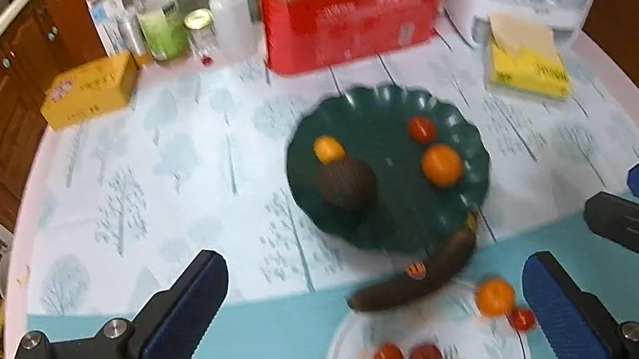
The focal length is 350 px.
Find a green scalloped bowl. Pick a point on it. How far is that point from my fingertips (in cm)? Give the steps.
Where the fingertips would meet: pixel (370, 246), depth ≈ 13.1 cm
Green scalloped bowl: pixel (412, 214), depth ≈ 38.4 cm
Ahead = object depth − fingertip depth = 38.4 − 13.1 = 25.3 cm
Right of the fingertips ≈ 4.7 cm
Down from the fingertips ≈ 3.2 cm
Straight-line distance = √(ahead² + right² + down²) = √(25.3² + 4.7² + 3.2²) = 25.9 cm
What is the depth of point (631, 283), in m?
0.333
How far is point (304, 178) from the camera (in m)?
0.389
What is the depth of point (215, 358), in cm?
27.7
